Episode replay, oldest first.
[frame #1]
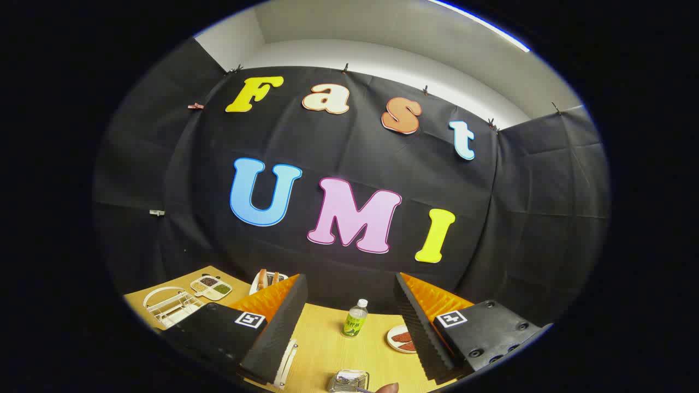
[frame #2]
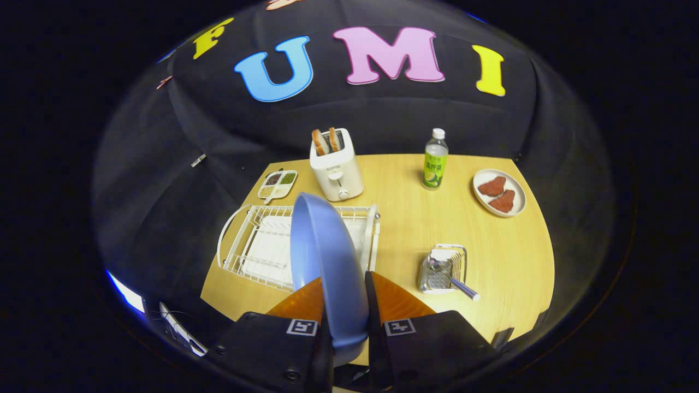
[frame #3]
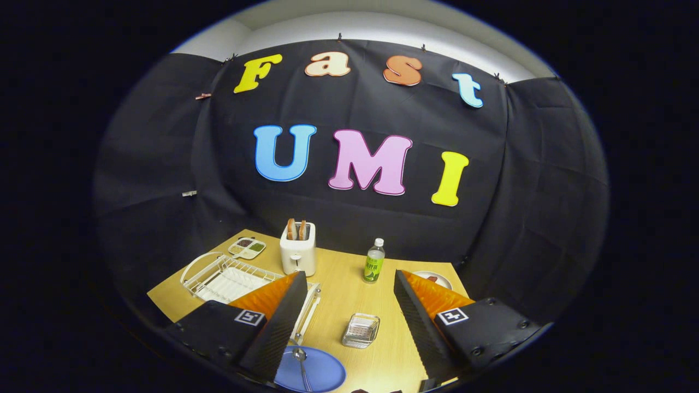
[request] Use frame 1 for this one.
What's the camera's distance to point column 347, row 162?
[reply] 720 millimeters
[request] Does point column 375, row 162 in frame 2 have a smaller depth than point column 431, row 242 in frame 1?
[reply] Yes
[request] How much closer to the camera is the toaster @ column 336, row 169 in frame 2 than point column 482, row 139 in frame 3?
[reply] 251 millimeters
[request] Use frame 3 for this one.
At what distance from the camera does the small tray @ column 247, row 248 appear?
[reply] 694 millimeters
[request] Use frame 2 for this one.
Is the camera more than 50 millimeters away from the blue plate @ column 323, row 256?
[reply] Yes
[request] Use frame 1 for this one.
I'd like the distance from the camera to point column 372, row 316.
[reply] 605 millimeters
